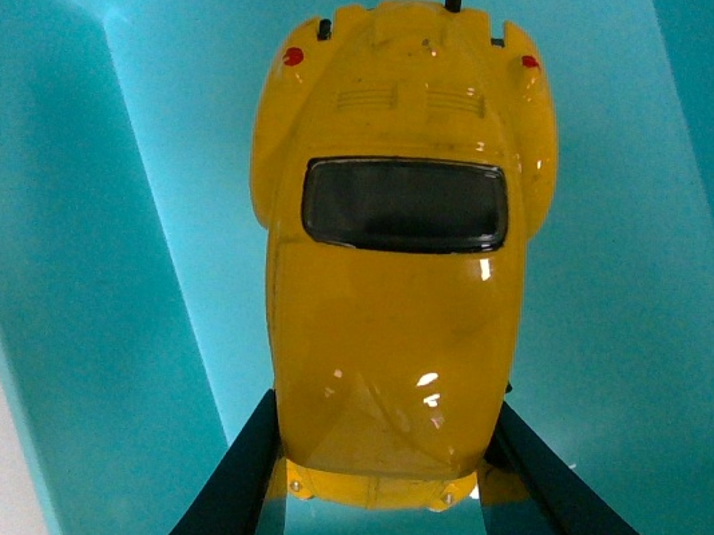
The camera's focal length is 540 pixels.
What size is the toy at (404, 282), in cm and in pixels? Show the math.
Real size ≈ 7.5 cm
Edges: (404, 2), (404, 507)
Apparent size = 507 - 2 = 505 px
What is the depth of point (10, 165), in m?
0.172
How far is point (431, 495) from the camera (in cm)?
8.2
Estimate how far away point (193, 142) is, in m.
0.244
